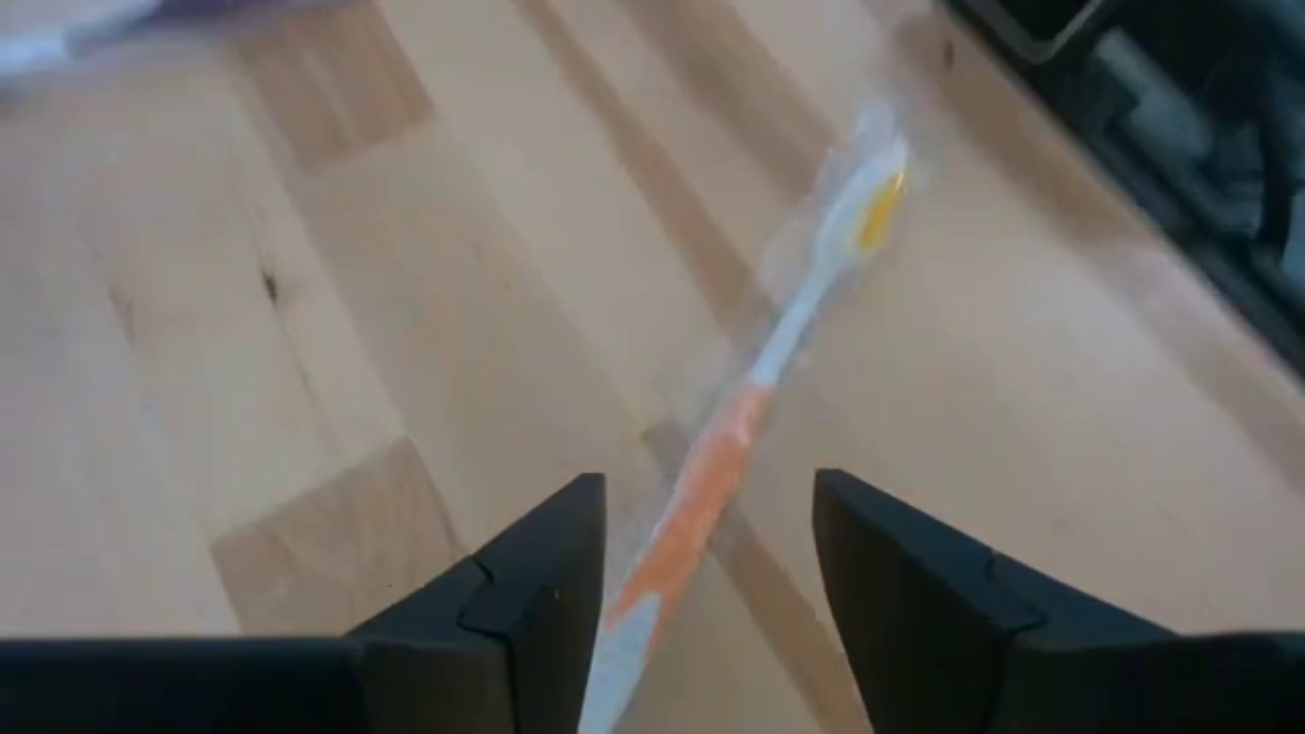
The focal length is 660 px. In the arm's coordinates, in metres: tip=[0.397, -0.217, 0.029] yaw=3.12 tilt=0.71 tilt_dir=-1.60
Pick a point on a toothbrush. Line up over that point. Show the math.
Toothbrush: pixel (859, 217)
Spot straight below the gripper: (703, 521)
Error right in the picture: about 0.042 m
Error up in the picture: about 0.077 m
Picture right, in the arm's axes = (cos(yaw), sin(yaw)) = (cos(3.12), sin(3.12)) = (-1.000, 0.022)
Picture up, in the arm's axes = (-sin(yaw), cos(yaw)) = (-0.022, -1.000)
Move = error right * picture right + error up * picture up = 0.042 * (-1.000, 0.022) + 0.077 * (-0.022, -1.000) = (-0.044, -0.076) m
New position = tip + move = (0.397, -0.217) + (-0.044, -0.076) = (0.353, -0.293) m
Length of the move = sqrt((-0.044)^2 + (-0.076)^2) = 0.088 m
Lined up before the move (within 0.02 m)? 0.088 >= 0.02, so no
